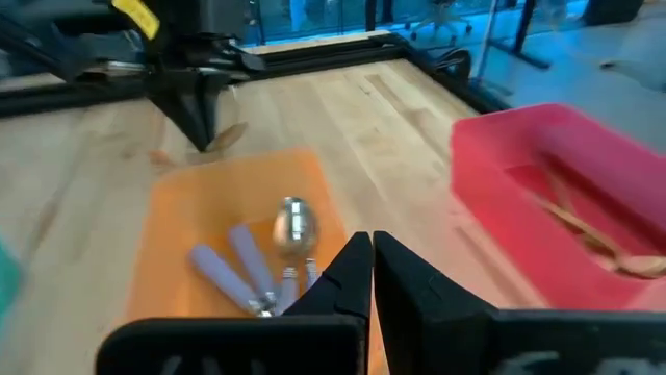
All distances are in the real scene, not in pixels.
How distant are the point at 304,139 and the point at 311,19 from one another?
3.27 m

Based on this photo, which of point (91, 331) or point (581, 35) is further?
point (581, 35)

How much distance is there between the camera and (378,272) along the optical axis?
8.5 cm

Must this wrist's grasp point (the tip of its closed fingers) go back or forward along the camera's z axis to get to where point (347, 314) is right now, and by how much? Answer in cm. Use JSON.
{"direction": "back", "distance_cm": 5.2}

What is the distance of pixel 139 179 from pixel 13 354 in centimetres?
18.8

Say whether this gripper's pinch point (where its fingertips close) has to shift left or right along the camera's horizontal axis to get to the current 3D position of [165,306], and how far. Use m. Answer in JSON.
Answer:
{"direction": "left", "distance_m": 0.128}

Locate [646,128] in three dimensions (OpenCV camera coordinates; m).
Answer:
(1.843, -0.360, 2.008)

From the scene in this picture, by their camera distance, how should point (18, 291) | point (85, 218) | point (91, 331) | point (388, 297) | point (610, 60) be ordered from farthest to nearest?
point (610, 60) > point (85, 218) > point (18, 291) > point (91, 331) > point (388, 297)

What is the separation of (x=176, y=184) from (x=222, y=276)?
0.265 ft

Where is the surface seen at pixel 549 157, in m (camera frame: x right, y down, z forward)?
(0.218, -0.032, 0.348)

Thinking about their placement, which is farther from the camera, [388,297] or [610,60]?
[610,60]

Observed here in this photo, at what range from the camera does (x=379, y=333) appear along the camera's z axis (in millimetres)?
225

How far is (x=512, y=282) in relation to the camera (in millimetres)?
255

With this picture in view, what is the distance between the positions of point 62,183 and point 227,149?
0.588 ft

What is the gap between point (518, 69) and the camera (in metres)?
2.77

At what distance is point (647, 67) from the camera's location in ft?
8.76

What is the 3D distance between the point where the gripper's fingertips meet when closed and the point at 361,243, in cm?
1.7

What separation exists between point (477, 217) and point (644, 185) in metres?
0.13

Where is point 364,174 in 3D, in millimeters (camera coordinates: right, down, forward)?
(27, -15, 362)

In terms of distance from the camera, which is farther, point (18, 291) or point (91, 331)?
point (18, 291)

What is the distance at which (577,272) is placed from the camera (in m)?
0.20

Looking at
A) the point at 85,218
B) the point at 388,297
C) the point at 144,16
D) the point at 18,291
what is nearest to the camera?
the point at 388,297

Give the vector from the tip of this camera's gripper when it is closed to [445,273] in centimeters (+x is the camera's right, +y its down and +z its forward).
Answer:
(7.3, 4.8, 15.4)

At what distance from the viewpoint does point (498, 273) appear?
0.26 meters

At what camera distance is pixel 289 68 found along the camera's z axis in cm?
58.0

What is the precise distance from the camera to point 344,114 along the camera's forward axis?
467 mm

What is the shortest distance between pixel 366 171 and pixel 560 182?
192mm
